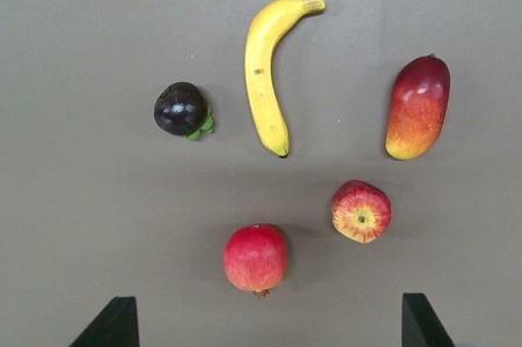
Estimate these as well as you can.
When the banana is pulled away from the apple, which side of the banana goes first, right or left?
1) left 2) right
Answer: 1
I want a half-size crop that excludes the apple. Which half do I discard, left or right?
1) left 2) right
Answer: 2
After turning the picture upside down, would the banana end up nearer the top edge than the apple?
1) yes 2) no
Answer: 2
